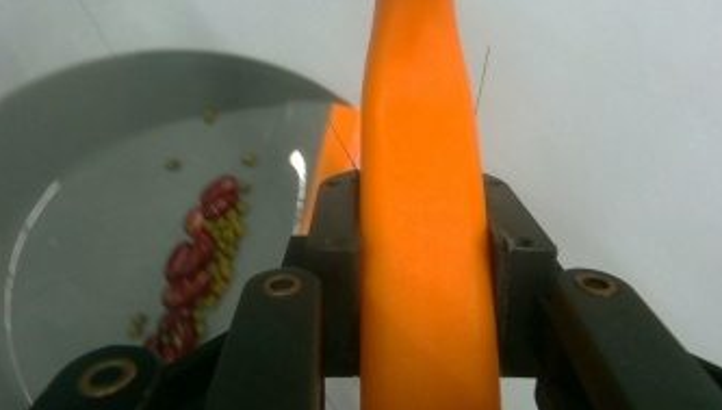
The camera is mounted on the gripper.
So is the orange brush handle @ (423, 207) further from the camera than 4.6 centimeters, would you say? yes
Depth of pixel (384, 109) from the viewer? Approximately 9.2 centimeters.
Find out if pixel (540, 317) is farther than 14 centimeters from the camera no
